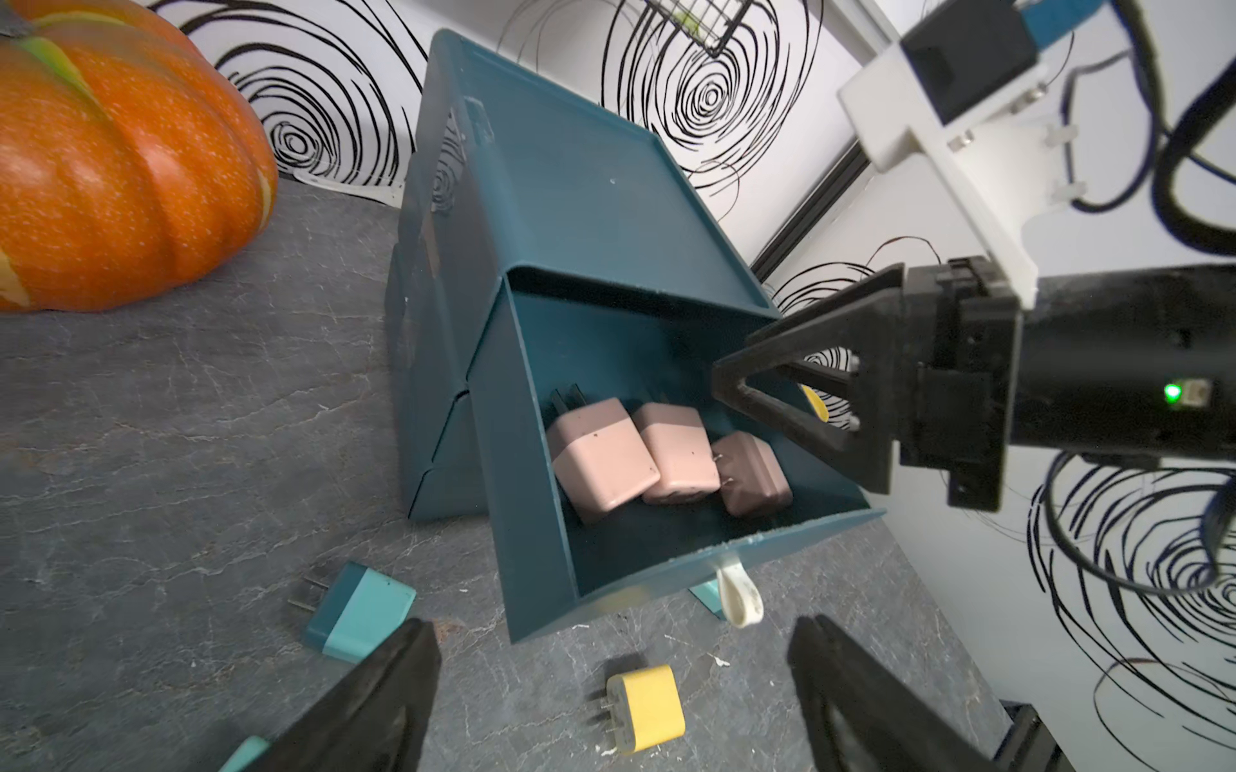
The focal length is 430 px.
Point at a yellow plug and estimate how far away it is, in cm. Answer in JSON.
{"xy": [646, 709], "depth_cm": 29.1}
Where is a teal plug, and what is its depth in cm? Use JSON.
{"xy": [367, 601], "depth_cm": 24.8}
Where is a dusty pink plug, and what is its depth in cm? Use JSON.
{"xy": [757, 494], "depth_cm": 22.9}
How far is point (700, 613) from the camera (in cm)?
38.9
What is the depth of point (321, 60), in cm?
41.9
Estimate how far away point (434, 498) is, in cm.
28.9
